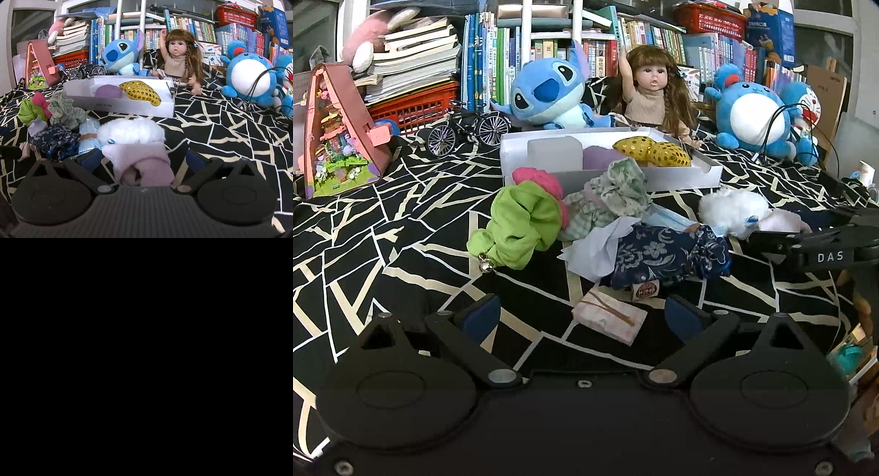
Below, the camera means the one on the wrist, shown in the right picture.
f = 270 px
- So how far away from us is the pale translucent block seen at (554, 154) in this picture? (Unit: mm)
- I'd estimate 285 millimetres.
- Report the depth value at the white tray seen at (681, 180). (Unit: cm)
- Somewhere near 33.8 centimetres.
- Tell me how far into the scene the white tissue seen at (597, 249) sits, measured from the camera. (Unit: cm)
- Roughly 18.6 centimetres.
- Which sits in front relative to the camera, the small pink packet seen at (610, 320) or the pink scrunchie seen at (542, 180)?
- The small pink packet is closest.
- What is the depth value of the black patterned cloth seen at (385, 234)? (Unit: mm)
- Its depth is about 239 millimetres.
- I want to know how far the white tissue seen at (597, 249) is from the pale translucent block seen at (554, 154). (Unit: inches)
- Straight line: 5.6 inches.
